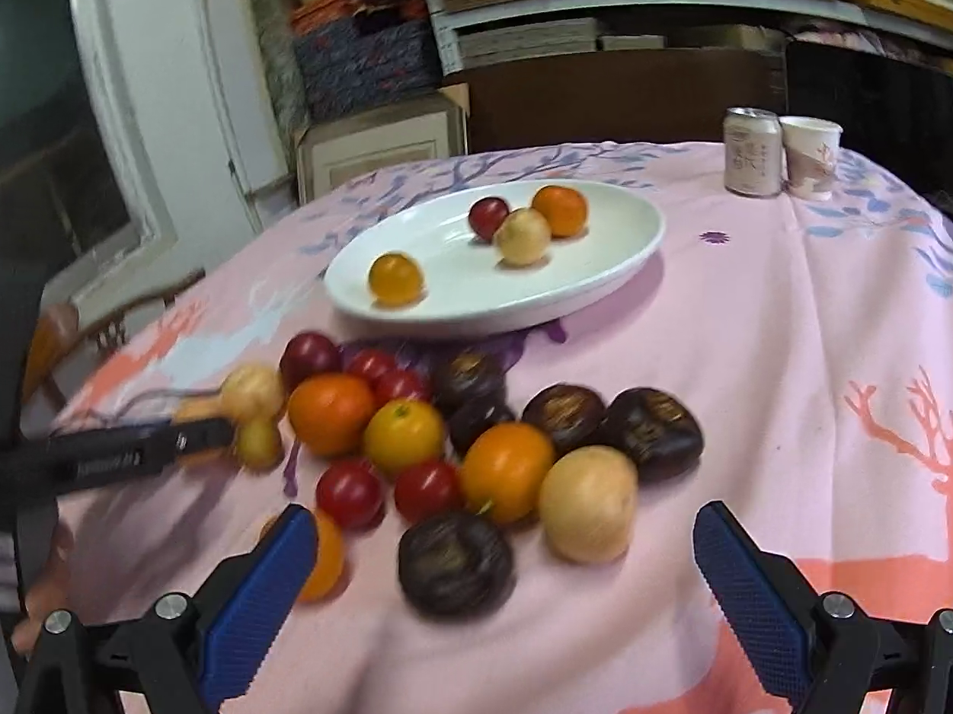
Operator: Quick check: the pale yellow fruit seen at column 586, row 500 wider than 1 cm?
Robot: yes
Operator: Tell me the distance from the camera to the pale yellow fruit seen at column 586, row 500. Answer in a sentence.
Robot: The camera is separated from the pale yellow fruit seen at column 586, row 500 by 15.1 cm.
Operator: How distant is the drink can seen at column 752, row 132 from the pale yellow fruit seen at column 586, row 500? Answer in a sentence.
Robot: The distance from the pale yellow fruit seen at column 586, row 500 to the drink can seen at column 752, row 132 is 42.6 cm.
